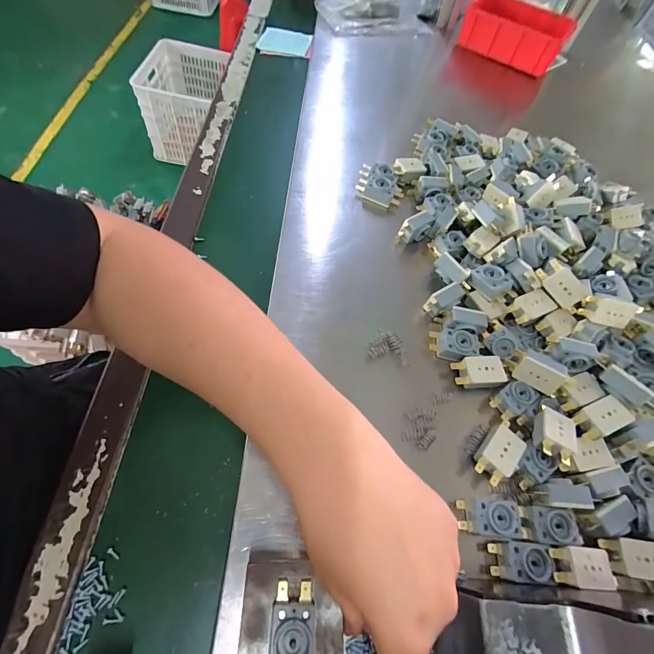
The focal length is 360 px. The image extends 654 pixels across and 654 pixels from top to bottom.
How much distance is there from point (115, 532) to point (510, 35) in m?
0.988

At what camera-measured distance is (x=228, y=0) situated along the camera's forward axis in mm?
1406

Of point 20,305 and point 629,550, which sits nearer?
point 20,305

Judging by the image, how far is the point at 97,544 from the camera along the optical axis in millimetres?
267

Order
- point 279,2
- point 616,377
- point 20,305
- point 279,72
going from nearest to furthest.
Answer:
point 20,305 < point 616,377 < point 279,72 < point 279,2

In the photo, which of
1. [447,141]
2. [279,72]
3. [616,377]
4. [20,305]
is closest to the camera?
[20,305]

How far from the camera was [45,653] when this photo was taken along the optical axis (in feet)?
0.774

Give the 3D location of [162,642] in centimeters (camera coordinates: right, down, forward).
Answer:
(-11.3, 21.8, 24.7)

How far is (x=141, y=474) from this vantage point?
29.8 cm

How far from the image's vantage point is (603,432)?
0.308 m

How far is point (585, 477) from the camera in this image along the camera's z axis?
304 millimetres

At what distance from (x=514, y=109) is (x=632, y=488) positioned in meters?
0.881

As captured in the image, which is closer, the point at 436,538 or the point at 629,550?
the point at 436,538

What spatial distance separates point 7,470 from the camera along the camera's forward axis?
0.254 meters

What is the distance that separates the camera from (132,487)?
0.960 ft

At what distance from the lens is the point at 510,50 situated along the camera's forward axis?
717 millimetres

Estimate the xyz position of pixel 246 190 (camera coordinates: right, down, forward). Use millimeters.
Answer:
(-162, -274, 721)

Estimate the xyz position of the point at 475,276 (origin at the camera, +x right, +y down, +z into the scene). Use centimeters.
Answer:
(16.1, -5.5, 38.8)

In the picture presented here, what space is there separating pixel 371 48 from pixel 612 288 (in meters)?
0.693

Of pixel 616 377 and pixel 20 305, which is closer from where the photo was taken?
pixel 20 305

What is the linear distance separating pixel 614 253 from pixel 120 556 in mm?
570

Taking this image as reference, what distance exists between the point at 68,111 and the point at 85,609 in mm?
2646

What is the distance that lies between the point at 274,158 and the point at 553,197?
460mm
